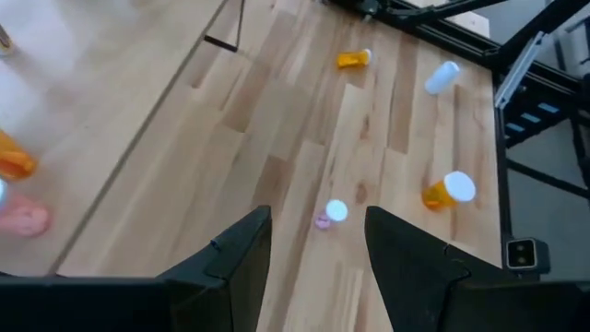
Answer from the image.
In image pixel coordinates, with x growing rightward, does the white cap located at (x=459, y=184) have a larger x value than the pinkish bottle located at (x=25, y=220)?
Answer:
Yes
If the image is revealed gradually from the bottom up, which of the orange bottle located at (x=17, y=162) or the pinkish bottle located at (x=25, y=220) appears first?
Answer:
The pinkish bottle
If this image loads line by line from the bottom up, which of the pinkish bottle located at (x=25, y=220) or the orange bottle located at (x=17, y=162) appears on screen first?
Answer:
The pinkish bottle
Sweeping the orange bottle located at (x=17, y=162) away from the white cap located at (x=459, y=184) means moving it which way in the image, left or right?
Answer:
Left
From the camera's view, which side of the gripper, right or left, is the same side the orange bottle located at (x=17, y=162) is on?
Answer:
Left
